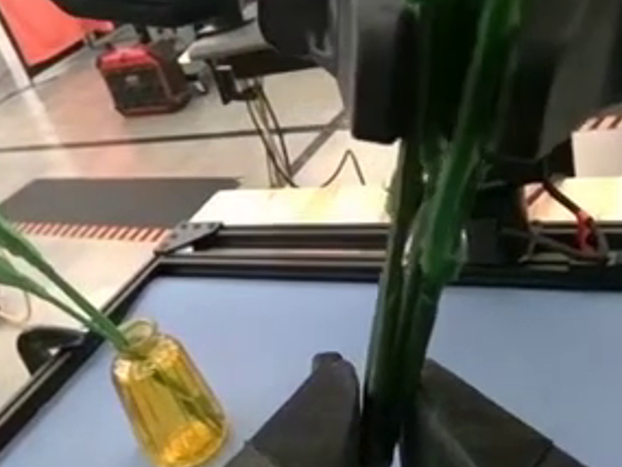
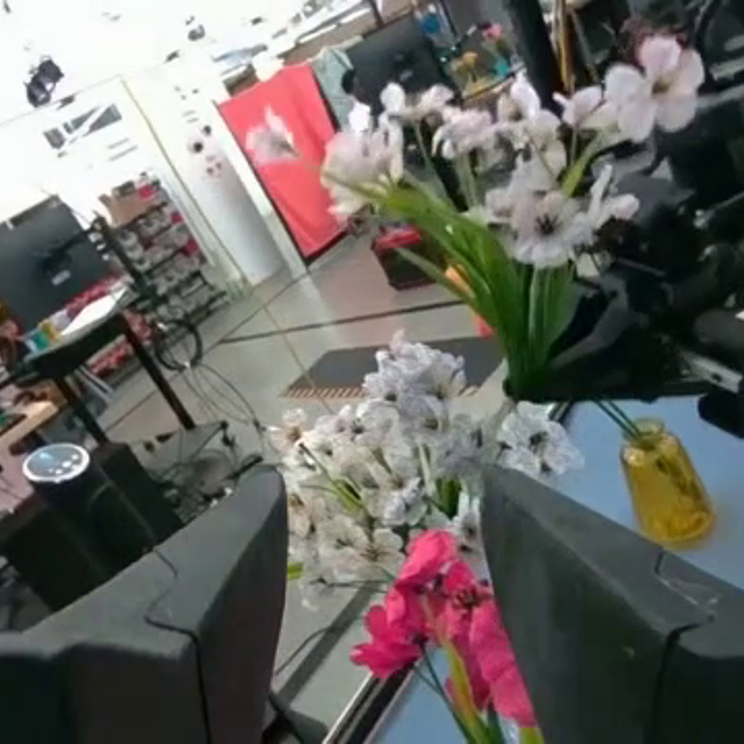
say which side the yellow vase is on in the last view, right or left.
right
